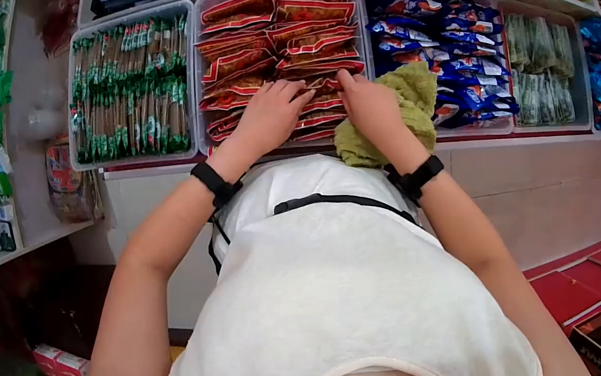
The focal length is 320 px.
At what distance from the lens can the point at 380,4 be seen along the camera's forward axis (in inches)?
19.13

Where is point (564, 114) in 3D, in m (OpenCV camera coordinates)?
(0.650, -0.170, 0.559)

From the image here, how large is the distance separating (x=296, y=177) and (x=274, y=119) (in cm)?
8.8

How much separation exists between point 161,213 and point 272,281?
19.5 centimetres

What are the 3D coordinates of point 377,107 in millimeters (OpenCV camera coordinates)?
(104, -107, 405)

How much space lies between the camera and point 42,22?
34.27 inches

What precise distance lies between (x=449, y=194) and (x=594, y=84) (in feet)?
2.018

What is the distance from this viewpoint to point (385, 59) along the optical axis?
1.634ft

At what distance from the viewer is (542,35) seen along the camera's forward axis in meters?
0.512

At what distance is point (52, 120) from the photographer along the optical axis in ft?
3.416

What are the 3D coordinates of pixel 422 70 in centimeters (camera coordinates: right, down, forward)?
(18.8, -18.0, 43.7)

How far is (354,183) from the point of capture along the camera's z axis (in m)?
0.394

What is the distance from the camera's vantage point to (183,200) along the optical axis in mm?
360

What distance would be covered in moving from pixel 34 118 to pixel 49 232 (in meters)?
0.474

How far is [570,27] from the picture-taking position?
1.607ft

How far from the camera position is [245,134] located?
41.4 centimetres

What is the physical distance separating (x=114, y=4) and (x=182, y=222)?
0.508 m

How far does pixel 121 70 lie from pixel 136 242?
1.175 ft
